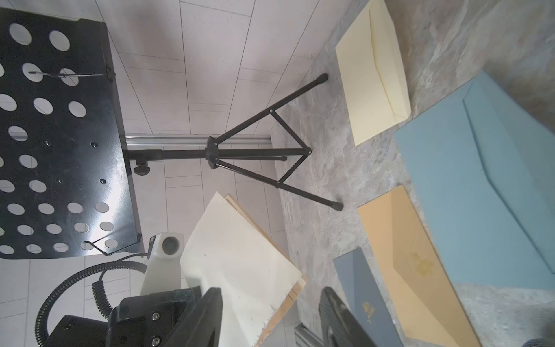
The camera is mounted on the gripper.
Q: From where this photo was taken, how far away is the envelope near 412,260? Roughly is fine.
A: About 32 cm.
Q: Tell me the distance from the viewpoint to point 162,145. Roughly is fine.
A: 74 cm from the camera.
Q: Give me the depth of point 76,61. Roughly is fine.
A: Depth: 29 cm.
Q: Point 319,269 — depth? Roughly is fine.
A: Maybe 58 cm.
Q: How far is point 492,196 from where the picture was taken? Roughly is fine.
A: Somewhere near 23 cm.
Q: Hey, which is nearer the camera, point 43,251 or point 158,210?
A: Point 43,251 sits closer.
